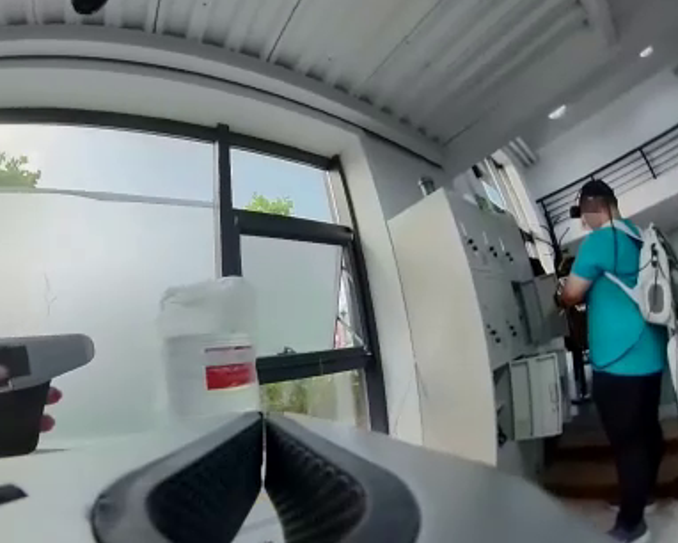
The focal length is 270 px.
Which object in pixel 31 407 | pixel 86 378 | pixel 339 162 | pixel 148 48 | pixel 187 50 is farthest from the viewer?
pixel 339 162

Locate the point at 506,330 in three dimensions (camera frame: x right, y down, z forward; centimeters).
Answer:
(90.3, 30.0, 138.4)

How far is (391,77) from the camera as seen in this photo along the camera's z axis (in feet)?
5.91

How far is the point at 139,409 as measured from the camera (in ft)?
2.85

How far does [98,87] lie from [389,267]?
2011 millimetres

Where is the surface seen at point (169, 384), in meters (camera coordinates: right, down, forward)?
(-0.381, 0.267, 0.506)

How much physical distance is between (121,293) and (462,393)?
1702 millimetres

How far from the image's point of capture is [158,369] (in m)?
0.98

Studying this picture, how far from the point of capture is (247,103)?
142.9cm

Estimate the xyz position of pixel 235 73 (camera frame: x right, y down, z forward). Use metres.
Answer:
(-0.539, -1.186, 1.305)

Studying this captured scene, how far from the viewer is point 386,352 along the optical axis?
5.387 feet

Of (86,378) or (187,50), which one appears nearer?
(86,378)

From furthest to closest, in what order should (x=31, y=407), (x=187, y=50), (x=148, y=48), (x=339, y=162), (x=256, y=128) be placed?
(x=339, y=162)
(x=256, y=128)
(x=187, y=50)
(x=148, y=48)
(x=31, y=407)

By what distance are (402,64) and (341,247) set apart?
139.0 centimetres

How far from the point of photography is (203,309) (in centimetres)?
56.7

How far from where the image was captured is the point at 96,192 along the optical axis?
3.268 ft

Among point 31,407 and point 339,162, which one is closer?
point 31,407

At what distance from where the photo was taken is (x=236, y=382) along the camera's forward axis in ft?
1.87

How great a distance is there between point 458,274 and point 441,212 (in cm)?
33.5

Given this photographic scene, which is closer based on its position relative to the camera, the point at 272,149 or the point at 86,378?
the point at 86,378

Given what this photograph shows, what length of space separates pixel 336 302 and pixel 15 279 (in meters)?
1.83

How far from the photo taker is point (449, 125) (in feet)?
7.90

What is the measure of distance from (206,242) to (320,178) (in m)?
1.14
